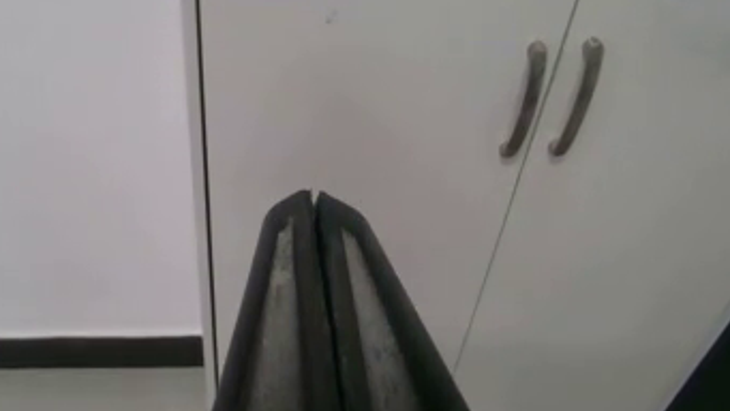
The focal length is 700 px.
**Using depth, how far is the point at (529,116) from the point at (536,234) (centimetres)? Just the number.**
12.6

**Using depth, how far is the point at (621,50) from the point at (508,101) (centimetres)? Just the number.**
7.5

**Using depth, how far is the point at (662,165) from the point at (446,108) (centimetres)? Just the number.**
18.3

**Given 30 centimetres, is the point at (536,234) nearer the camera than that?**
nope

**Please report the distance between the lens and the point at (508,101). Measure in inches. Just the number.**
19.8

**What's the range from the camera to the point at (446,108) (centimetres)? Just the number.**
49.8

